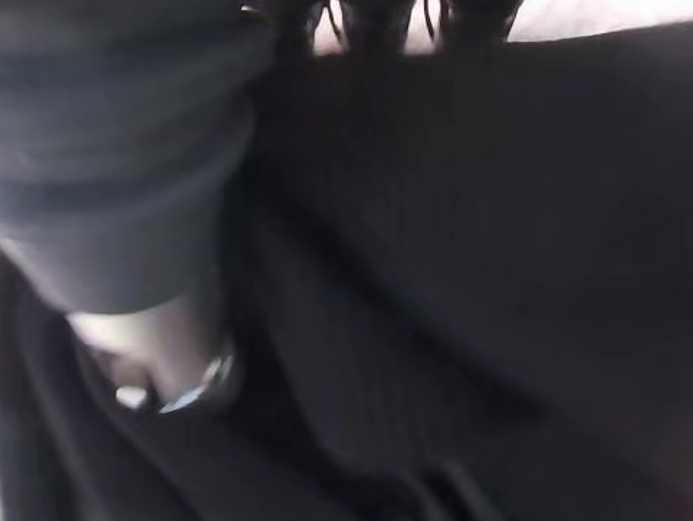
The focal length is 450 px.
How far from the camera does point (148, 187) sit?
4.8 centimetres

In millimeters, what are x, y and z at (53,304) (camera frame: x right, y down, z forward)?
(-43, 6, 63)

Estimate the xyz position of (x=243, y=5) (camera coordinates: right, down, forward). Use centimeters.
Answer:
(-1.2, -3.1, 5.5)

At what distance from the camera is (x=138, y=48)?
39mm

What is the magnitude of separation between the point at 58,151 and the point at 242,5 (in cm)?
2.6

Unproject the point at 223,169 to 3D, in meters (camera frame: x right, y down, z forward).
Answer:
(-0.015, -0.011, 0.054)

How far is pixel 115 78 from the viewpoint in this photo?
1.54 inches

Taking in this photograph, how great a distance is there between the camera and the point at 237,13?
4.9 centimetres

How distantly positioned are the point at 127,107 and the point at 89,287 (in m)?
0.03

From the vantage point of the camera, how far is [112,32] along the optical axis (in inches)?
1.47

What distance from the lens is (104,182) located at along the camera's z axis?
0.149ft

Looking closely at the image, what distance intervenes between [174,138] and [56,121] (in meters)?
0.01

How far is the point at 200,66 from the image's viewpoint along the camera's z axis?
4.4cm

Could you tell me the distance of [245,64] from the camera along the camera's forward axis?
0.05 m

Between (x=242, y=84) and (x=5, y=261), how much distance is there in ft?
0.17

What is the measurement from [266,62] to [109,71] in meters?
0.02

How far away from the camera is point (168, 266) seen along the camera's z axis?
0.06 meters
